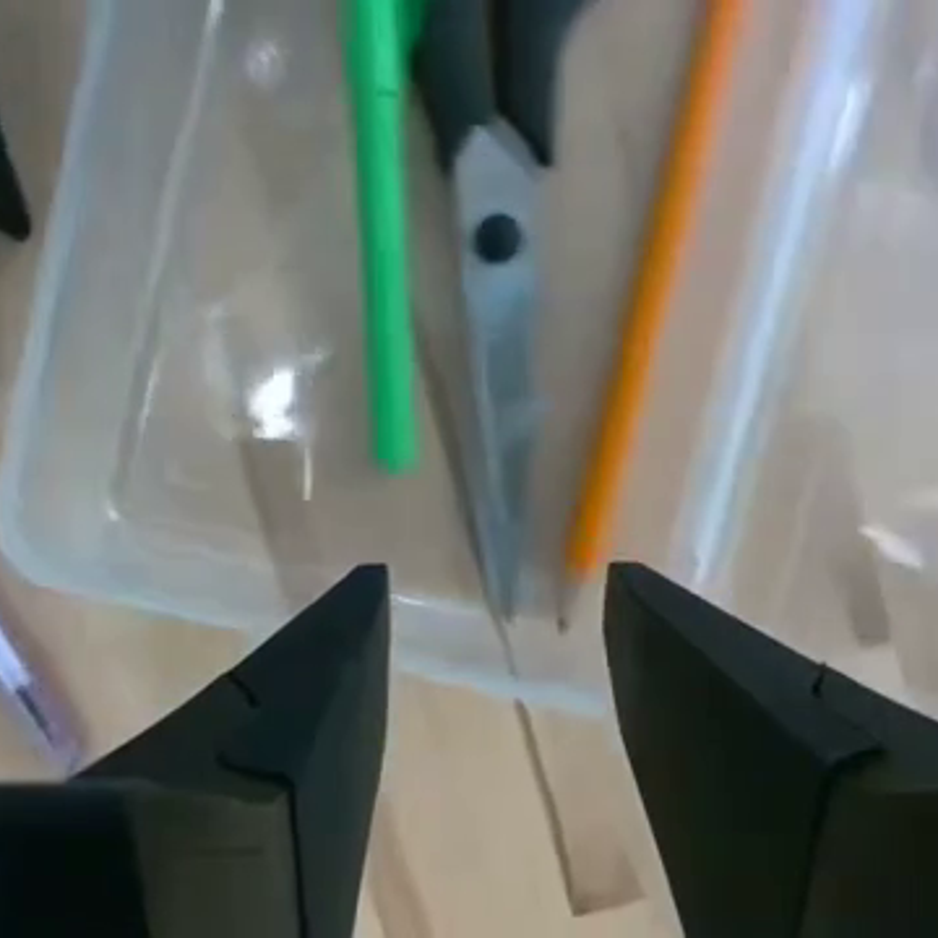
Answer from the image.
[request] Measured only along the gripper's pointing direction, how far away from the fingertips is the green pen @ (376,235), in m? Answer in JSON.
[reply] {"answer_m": 0.082}
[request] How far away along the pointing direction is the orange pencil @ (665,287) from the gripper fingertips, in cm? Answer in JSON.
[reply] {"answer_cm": 9.1}
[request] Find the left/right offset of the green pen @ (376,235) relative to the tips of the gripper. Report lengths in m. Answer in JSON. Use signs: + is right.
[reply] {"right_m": -0.023}
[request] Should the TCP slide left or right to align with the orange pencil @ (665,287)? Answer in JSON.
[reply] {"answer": "right"}
